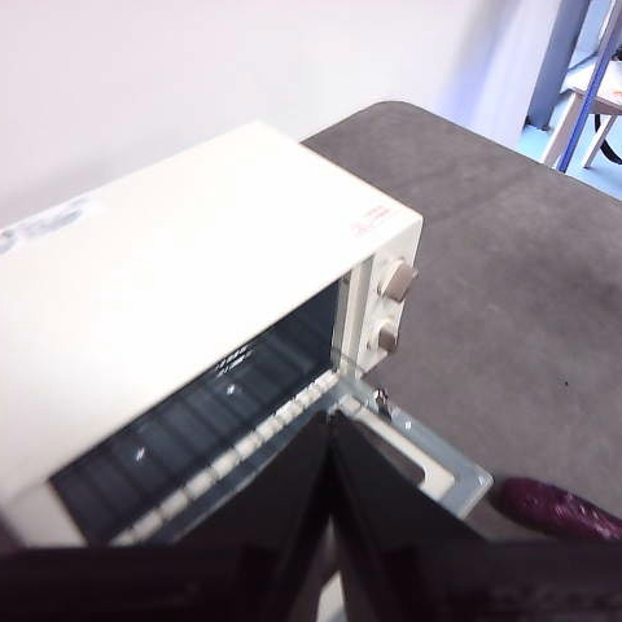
how about the eggplant, up or down from the gripper's centerline in the gripper cam? down
How far forward, along the gripper's axis, is the eggplant from the tips of the jaws? A rough figure will do. Spell it out. twelve inches
The gripper needs to line up with the eggplant; what side-to-side move does that take? A rough figure will do. Spell it out. right by seven inches
